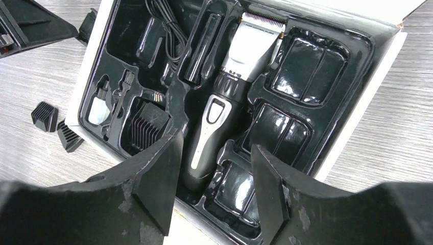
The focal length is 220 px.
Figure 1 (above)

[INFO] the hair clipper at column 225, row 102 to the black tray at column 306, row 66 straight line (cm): 7.3
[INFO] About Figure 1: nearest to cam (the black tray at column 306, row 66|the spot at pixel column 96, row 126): black tray at column 306, row 66
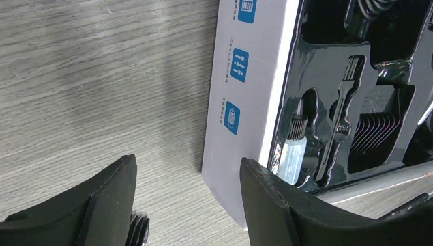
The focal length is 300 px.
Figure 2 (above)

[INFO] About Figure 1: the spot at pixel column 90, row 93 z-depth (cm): 25.9
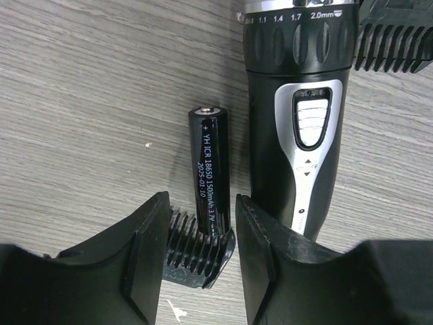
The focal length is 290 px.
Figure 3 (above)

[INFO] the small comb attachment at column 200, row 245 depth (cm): 16.8
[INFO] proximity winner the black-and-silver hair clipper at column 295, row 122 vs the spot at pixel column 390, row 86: black-and-silver hair clipper at column 295, row 122
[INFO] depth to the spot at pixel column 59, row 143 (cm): 14.2
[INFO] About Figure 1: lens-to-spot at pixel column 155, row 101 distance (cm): 23.6
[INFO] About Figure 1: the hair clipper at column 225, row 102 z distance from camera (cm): 19.7
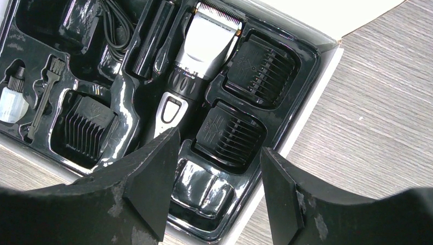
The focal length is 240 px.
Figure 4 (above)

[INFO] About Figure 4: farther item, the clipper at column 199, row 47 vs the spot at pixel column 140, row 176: clipper at column 199, row 47
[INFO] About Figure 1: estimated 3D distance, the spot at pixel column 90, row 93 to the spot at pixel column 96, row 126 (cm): 3.9
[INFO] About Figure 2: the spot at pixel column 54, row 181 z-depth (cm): 16.4
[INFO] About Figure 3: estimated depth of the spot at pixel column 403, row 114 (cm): 15.3
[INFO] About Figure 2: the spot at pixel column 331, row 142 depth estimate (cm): 18.5
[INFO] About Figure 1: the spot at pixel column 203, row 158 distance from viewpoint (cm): 21.1
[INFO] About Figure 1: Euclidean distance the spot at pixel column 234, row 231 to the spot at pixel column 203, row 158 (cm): 7.0
